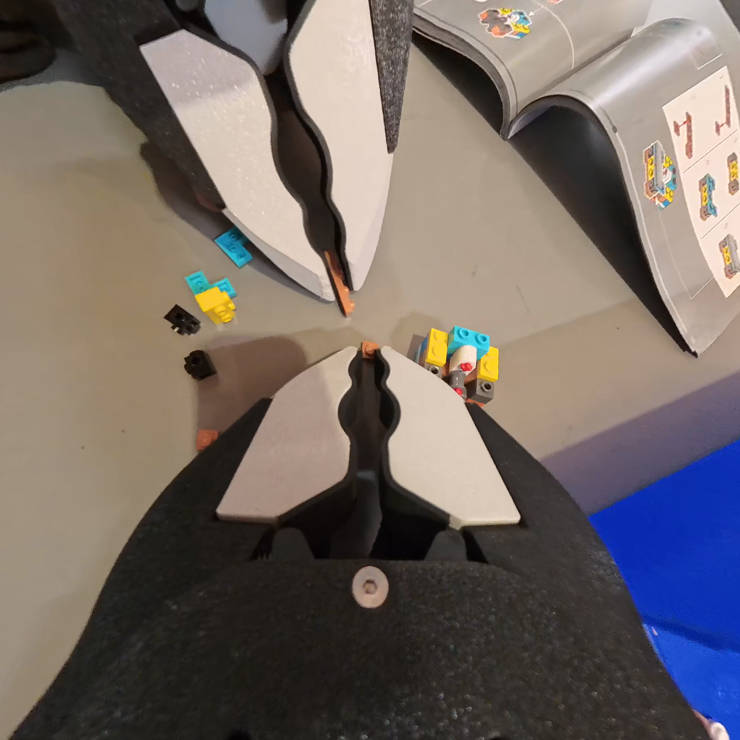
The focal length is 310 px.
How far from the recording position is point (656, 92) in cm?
16.1

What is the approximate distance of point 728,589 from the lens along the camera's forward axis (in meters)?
0.08

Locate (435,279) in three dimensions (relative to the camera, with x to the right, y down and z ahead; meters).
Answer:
(0.035, -0.048, 0.163)

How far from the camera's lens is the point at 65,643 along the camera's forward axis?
11.2 centimetres

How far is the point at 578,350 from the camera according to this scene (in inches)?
6.59

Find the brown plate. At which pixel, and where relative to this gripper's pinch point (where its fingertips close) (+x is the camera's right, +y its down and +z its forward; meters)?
[341, 289], offset (-0.013, -0.030, 0.001)

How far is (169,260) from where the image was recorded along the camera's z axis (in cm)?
14.4

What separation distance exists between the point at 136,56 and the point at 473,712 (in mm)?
153

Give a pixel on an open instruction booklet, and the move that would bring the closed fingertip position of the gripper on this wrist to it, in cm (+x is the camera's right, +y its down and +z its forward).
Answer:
(600,100), offset (11.2, -12.3, 0.6)

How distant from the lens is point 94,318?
0.14 metres

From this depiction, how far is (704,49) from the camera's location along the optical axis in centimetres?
17.7

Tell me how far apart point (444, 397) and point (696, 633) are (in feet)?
0.26

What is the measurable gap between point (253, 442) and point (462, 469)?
0.05 metres

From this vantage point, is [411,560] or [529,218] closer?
[411,560]

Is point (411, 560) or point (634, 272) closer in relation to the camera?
point (411, 560)

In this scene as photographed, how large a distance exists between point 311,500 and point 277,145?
0.589 ft

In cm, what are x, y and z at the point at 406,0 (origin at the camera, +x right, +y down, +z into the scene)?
(1.0, -10.7, 9.0)

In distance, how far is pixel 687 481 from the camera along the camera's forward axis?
5.61 inches

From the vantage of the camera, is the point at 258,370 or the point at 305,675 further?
the point at 258,370
